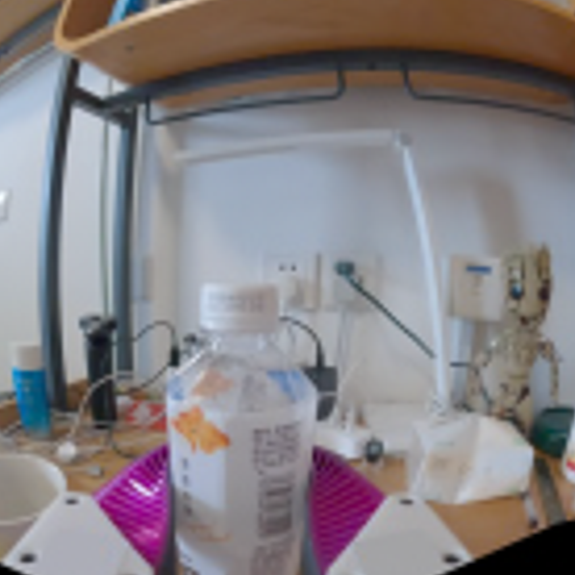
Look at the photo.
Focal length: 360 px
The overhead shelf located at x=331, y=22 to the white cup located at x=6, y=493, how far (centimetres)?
55.6
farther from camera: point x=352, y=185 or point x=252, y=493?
point x=352, y=185
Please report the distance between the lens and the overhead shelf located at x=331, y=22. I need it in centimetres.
33.8
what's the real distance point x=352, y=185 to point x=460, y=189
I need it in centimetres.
16.6
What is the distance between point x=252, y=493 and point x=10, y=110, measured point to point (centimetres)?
115.8
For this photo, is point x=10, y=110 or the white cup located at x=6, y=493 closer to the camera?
white cup located at x=6, y=493
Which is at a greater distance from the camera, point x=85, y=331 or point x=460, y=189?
point x=460, y=189
